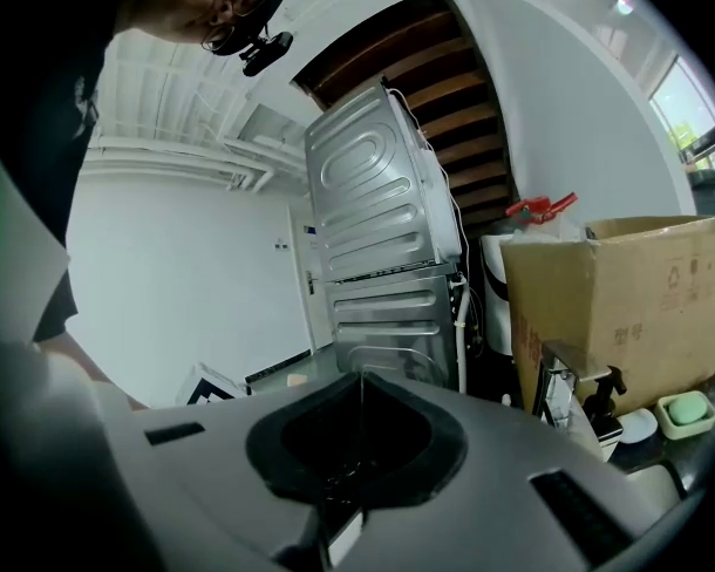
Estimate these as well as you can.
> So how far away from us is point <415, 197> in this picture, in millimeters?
486 mm
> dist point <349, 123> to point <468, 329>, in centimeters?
90.9 cm
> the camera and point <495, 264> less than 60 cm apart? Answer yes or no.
no
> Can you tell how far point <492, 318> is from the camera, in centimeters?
94.3 cm
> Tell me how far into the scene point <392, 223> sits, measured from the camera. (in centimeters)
54.3 cm
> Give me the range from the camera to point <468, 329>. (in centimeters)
51.9 cm
